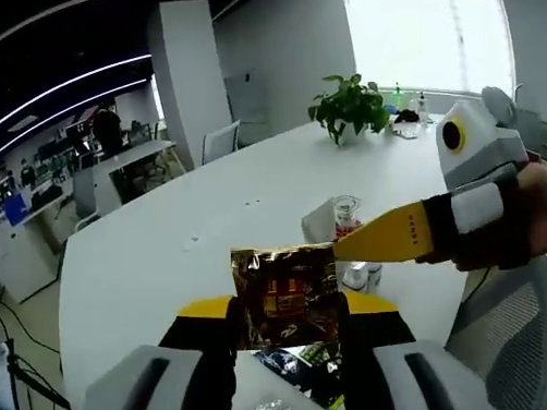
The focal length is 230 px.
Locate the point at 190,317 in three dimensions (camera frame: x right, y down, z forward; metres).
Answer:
(-0.035, 0.047, 0.083)

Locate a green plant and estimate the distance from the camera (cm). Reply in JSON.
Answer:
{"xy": [351, 106], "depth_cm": 87.4}

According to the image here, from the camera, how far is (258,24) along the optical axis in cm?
258.2

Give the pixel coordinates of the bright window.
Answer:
[424, 9]

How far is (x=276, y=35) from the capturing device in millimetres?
2510

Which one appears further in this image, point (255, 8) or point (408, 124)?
point (255, 8)

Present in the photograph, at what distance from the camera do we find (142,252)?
22.78 inches

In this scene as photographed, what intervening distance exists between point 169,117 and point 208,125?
1.916 feet

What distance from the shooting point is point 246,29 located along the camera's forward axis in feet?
9.036

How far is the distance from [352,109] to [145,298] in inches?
38.72

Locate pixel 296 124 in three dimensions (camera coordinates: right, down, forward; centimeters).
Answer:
(32.0, -110.1, 302.7)

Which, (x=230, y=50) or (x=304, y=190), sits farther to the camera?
(x=230, y=50)

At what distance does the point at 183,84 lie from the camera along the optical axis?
241.8cm

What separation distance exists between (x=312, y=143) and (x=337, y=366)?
1068mm

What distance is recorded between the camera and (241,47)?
2.984 m

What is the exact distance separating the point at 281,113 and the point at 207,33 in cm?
160.5

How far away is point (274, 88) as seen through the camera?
2.971 meters

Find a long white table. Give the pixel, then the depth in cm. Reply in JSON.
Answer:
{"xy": [179, 244], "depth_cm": 58.6}

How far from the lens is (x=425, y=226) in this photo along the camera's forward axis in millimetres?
103

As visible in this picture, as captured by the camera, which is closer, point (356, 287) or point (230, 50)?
point (356, 287)
